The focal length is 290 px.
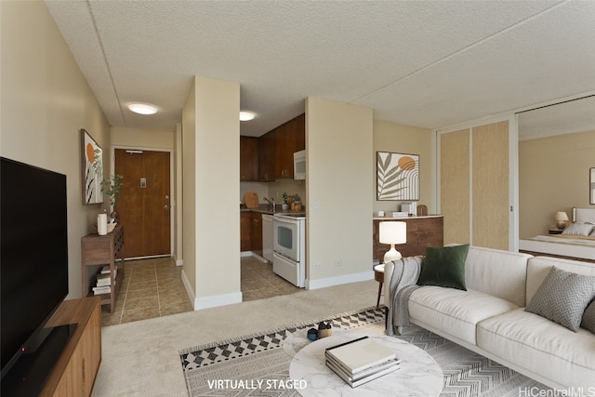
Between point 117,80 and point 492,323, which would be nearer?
point 492,323

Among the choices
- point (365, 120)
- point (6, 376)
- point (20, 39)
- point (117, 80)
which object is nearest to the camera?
point (6, 376)

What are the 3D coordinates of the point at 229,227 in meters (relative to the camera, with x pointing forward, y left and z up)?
(3.24, 0.77, -0.32)

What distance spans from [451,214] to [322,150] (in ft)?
9.99

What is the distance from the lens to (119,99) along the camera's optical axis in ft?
12.2

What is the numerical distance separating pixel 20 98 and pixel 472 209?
18.7 feet

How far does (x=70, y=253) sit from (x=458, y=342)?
10.3 feet

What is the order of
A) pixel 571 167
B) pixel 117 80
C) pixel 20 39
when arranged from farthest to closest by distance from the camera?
pixel 571 167 → pixel 117 80 → pixel 20 39

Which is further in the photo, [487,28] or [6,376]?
[487,28]

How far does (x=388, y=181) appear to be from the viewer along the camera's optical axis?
201 inches

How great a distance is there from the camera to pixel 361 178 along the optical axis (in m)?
4.20

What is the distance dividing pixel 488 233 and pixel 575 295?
3.35m

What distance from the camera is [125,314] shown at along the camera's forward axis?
2.96 metres

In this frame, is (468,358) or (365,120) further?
(365,120)

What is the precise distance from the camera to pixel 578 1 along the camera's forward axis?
1.92m

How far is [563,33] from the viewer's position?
2291 mm

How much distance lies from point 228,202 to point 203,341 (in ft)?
4.65

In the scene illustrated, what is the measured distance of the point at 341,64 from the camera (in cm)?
284

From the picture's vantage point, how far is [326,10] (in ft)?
6.54

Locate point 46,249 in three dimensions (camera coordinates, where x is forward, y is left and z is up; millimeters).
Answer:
(1388, 1206, -245)

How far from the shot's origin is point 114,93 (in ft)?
11.6

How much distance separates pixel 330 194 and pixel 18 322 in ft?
10.7

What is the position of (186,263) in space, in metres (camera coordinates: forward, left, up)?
(3.89, 1.49, -0.88)
